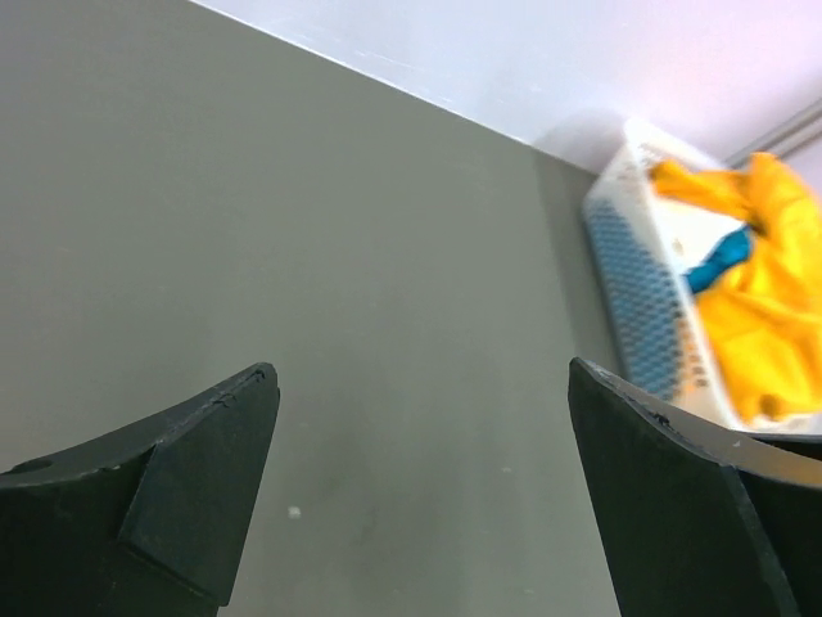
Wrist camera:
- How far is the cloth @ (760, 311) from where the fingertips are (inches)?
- roughly 15 inches
